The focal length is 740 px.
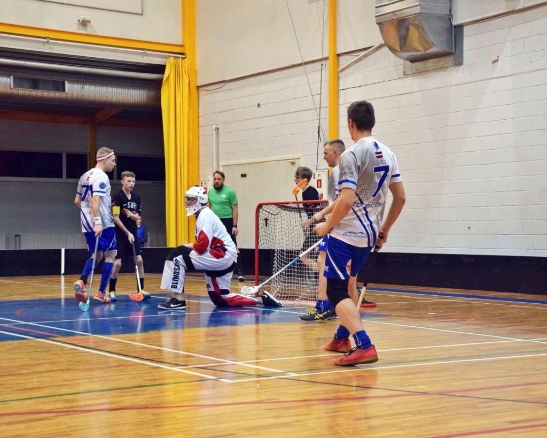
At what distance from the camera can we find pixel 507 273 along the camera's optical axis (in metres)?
9.09

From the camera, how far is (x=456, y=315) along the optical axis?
6902mm

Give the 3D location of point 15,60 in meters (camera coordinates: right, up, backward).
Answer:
(-4.42, 2.70, -12.72)

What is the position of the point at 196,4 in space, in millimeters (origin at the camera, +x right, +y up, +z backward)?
(-1469, 4078, -14156)

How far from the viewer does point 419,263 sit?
1021 centimetres

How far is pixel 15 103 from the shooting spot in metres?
16.1

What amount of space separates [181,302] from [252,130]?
20.2 ft

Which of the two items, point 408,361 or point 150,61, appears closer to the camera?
point 408,361

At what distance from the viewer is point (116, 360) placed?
14.6 ft

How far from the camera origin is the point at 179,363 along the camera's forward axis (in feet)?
14.2

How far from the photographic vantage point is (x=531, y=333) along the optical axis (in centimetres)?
562

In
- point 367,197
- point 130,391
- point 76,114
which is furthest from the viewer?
point 76,114

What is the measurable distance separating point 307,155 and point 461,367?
313 inches

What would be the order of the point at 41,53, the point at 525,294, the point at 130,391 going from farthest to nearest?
the point at 41,53, the point at 525,294, the point at 130,391

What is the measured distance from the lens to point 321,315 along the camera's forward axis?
6453mm

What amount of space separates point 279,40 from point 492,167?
15.7 ft

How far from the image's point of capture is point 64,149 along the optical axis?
17.8 metres

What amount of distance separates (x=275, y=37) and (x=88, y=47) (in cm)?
340

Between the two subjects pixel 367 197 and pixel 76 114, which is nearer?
pixel 367 197

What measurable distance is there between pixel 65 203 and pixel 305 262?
1097cm

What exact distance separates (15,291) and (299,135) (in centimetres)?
504

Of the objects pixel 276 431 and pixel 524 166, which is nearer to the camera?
pixel 276 431

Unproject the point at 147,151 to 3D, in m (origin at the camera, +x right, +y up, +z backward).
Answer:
(-3.17, 1.70, -18.75)
